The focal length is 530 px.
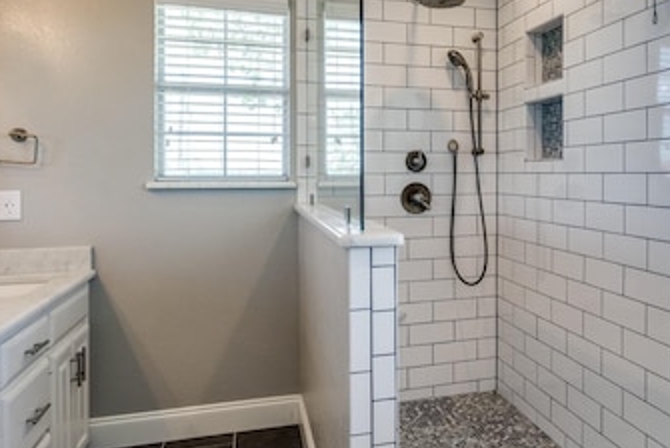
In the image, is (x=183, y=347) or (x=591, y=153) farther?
(x=183, y=347)

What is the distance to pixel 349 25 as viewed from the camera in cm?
175

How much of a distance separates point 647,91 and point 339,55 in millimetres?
1155

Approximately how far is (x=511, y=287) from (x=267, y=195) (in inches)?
55.7

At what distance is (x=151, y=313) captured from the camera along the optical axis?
113 inches

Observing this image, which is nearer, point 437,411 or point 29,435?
point 29,435

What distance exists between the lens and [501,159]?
9.52ft

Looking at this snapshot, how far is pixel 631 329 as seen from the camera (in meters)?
1.86

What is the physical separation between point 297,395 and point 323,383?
1007mm

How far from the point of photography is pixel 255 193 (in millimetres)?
2878

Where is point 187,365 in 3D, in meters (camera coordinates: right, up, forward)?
(-0.70, -0.69, 2.92)

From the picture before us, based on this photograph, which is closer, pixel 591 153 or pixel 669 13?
pixel 669 13

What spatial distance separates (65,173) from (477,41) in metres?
2.19

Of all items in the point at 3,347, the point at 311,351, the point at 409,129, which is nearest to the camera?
the point at 3,347

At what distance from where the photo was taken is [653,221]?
1698mm

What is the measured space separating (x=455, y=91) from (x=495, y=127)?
32cm

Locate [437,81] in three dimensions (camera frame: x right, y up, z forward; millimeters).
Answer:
(590, 815, 2875)

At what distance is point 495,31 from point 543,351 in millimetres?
1797

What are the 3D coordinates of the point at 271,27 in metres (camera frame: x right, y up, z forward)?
(-0.31, 1.04, 2.81)

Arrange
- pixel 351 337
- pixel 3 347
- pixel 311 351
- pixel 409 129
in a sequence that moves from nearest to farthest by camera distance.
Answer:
1. pixel 351 337
2. pixel 3 347
3. pixel 311 351
4. pixel 409 129

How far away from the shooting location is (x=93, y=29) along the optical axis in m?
2.70

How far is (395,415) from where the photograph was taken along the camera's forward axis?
1.46m

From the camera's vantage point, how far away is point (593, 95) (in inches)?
79.3
